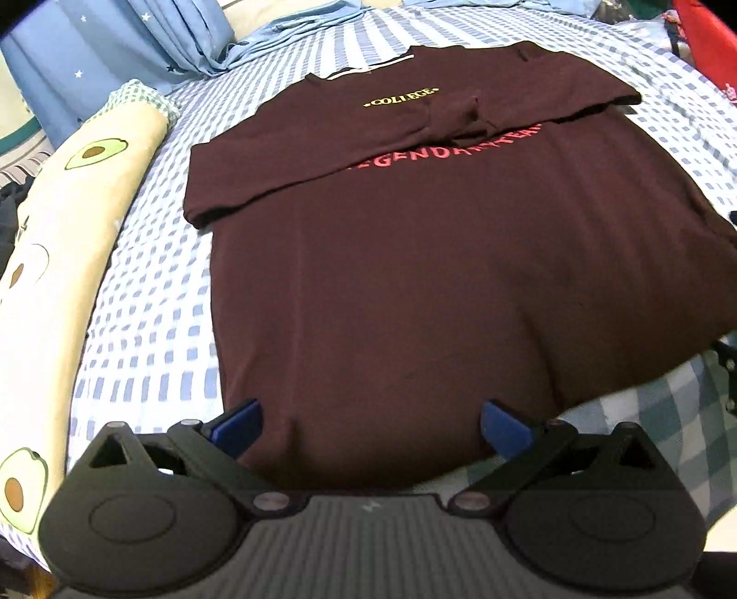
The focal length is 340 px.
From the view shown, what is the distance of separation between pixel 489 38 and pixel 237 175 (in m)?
0.583

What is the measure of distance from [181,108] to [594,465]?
44.62 inches

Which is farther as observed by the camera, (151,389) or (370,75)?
(370,75)

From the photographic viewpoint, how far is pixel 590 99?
299mm

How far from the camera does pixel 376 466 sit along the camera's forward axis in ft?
0.597

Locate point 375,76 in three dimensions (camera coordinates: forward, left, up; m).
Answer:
(0.460, -0.003, 0.404)

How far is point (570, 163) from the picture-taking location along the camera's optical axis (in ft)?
0.839

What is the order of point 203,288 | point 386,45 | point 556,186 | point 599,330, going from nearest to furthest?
point 599,330 < point 556,186 < point 203,288 < point 386,45

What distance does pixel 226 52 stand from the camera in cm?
83.2

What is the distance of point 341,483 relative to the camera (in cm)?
18.2

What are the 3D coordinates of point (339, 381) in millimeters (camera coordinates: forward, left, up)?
(209, 21, -37)

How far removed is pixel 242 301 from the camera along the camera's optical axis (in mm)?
267

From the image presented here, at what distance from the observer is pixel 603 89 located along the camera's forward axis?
0.979 ft

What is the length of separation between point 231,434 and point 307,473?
0.095 m

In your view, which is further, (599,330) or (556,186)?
(556,186)

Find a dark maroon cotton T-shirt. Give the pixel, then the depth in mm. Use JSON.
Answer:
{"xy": [414, 257], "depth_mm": 238}

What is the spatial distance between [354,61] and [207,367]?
2.067 feet

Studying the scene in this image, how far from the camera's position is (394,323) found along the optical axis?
0.708 feet
